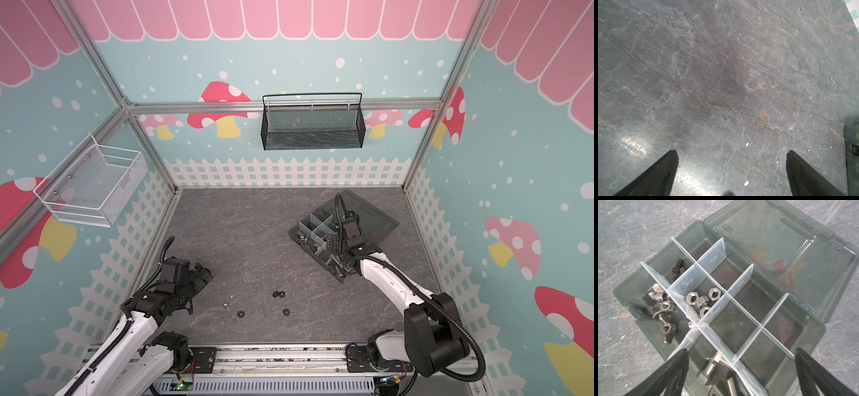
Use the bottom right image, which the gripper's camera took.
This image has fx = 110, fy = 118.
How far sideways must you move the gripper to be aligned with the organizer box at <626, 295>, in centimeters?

20.5 cm to the left to line up with the organizer box at <626, 295>.

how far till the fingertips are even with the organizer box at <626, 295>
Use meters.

Approx. 0.116 m.

